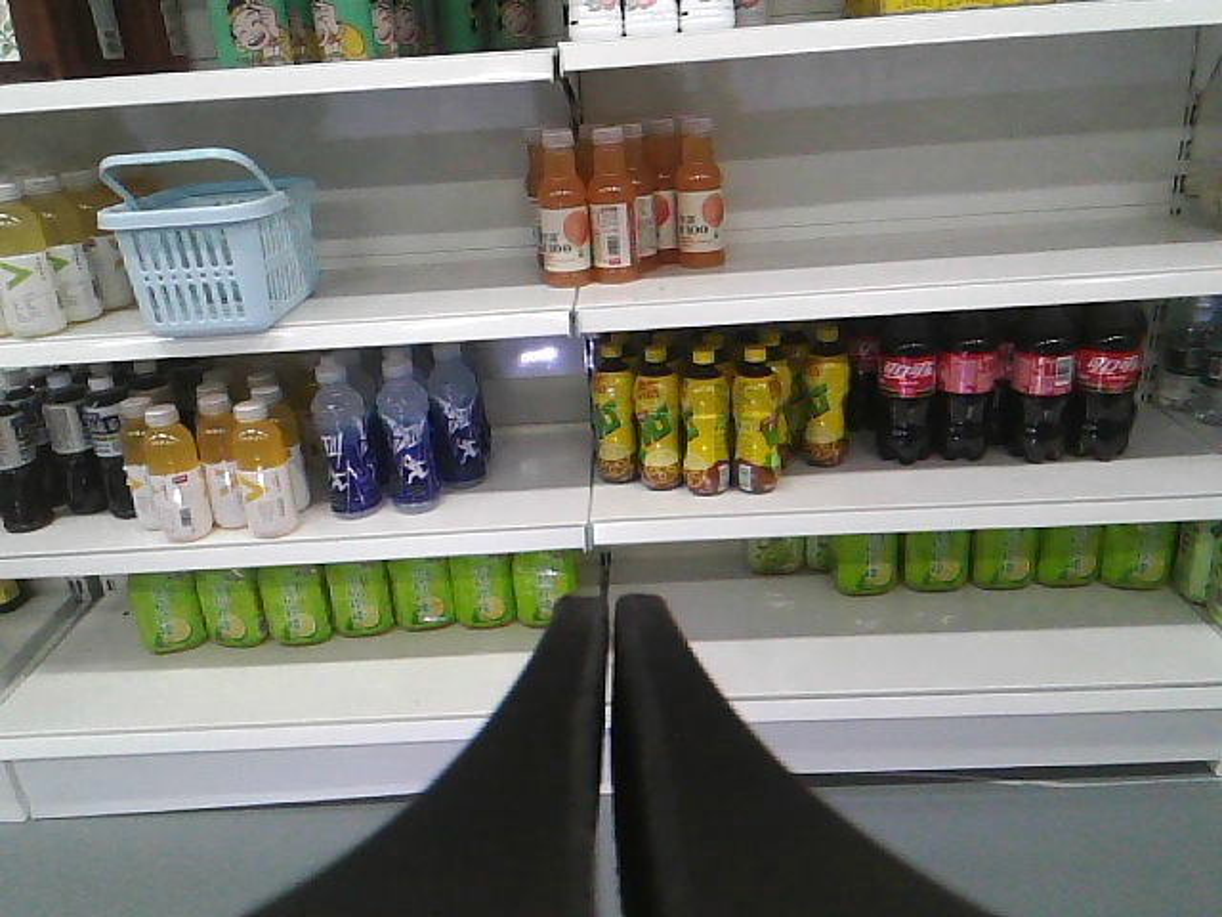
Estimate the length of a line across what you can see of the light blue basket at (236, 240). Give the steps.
True size ~ 22.0 cm
Edge pixels: (118, 246), (312, 237)
Size in the image = sqrt((312 - 118)**2 + (246 - 237)**2) = 194 px
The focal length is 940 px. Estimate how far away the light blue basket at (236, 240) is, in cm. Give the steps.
Depth = focal length * true size / size in the image = 940 * 22.0 / 194 = 106.6 cm
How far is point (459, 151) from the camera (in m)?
1.351
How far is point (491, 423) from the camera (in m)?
1.481
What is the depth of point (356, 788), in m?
1.284
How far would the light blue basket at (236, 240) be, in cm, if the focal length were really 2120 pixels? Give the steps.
Depth = focal length * true size / size in the image = 2120 * 22.0 / 194 = 240.4 cm
